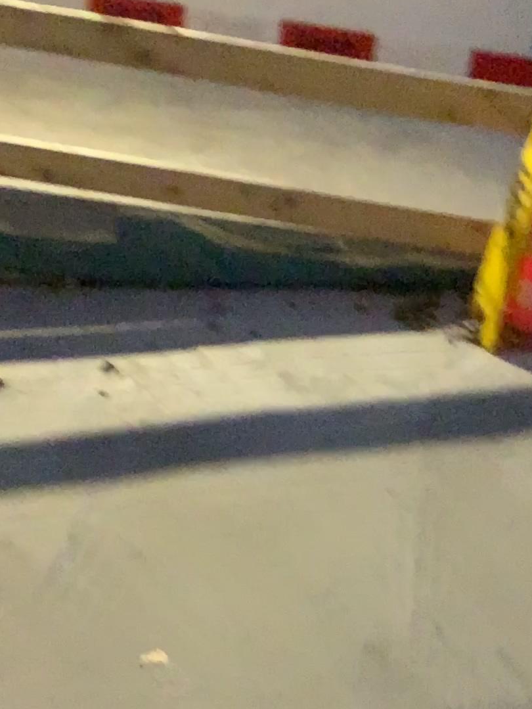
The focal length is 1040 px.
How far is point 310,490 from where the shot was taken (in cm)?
243

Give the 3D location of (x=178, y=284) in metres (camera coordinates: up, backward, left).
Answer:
(0.23, -3.52, 0.29)

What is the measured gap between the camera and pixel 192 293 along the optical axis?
346 cm

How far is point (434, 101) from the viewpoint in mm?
3242

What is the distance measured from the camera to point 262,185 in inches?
134

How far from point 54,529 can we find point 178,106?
2454 millimetres

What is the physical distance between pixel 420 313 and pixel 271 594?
4.64ft

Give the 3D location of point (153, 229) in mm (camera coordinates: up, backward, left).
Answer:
(413, -3532, 372)

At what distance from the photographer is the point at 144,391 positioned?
2884 millimetres

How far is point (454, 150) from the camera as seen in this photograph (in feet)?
13.8

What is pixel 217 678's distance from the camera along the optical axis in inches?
75.0

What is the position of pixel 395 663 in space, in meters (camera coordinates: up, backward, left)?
(-0.58, -1.90, -0.24)

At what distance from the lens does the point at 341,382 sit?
291cm

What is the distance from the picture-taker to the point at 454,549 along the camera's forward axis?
7.20 ft
